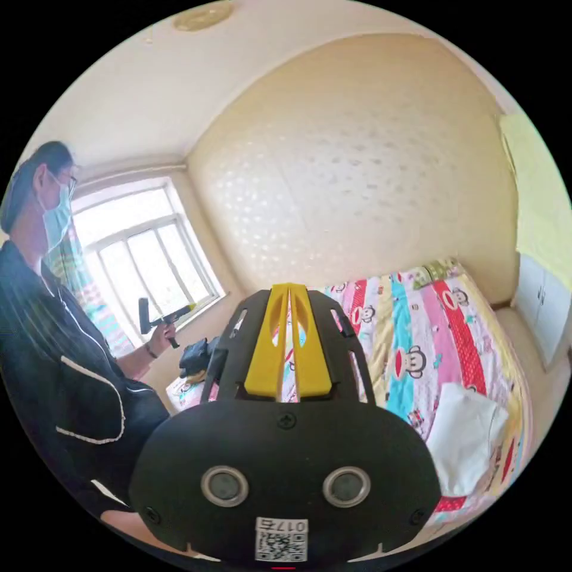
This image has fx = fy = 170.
Operator: What's nearer the camera in this picture, pixel <237, 236> or pixel <323, 174>?
Robot: pixel <323, 174>
Operator: How far back from the lens is pixel <386, 271>, in m? Roughly is fine. Leave out the unit.
Robot: 1.4
Operator: Which of these two is further from the camera: pixel <324, 232>, pixel <332, 157>?
Robot: pixel <324, 232>
Operator: How far back from the lens is pixel <274, 208>, in m? Roughly is fine. Leave out the unit.
Robot: 1.7
Operator: Distance of pixel <434, 311> relative to pixel <332, 157>, in m? Roughly is fine. Leave out the unit.
Robot: 1.5
Operator: How far is pixel <434, 311> from me, looking through this camera, in m? Roughly is fine. Leave out the unit.
Robot: 0.8
